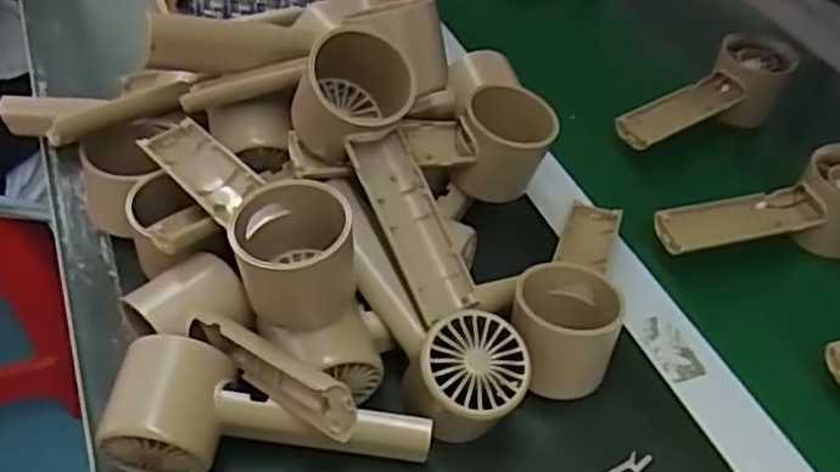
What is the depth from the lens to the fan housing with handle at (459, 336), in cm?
39.0
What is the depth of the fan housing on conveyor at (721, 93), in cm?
56.6
